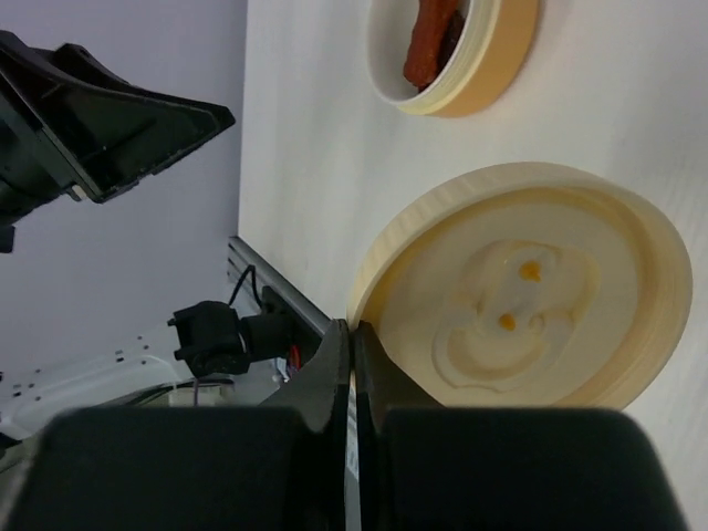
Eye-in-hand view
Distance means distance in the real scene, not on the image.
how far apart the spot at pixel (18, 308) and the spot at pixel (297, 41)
I get 60.8 centimetres.

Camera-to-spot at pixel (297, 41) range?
About 53.3 centimetres.

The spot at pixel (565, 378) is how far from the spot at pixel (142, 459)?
I get 16.1 centimetres.

